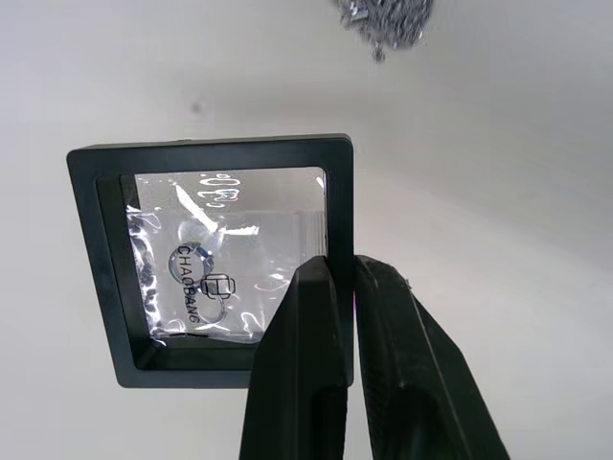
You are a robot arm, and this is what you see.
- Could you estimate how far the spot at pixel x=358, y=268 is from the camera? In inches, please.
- I'd estimate 3.7 inches.
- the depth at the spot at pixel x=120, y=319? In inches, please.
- About 4.1 inches from the camera.
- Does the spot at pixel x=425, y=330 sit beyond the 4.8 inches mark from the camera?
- no
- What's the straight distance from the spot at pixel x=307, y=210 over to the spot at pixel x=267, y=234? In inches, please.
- Somewhere around 0.5 inches.
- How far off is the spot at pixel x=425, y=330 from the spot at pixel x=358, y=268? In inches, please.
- Around 1.1 inches.
